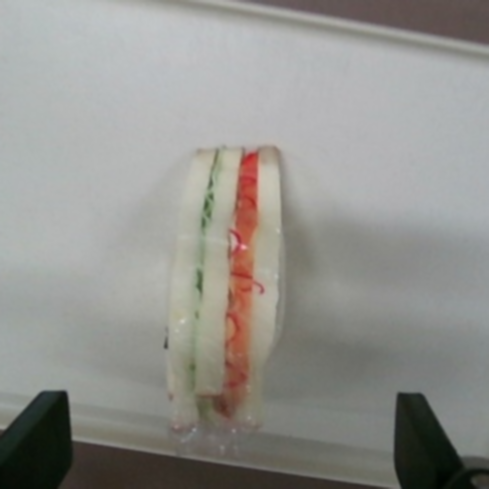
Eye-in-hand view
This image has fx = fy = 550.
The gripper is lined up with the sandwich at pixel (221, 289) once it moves 0.6in left and 0.2in up.
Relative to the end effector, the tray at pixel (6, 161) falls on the left.
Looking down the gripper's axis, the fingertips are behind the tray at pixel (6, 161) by 6.3in.
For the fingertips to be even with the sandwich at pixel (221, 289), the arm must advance 3.9in.
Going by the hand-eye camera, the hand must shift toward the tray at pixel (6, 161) up.
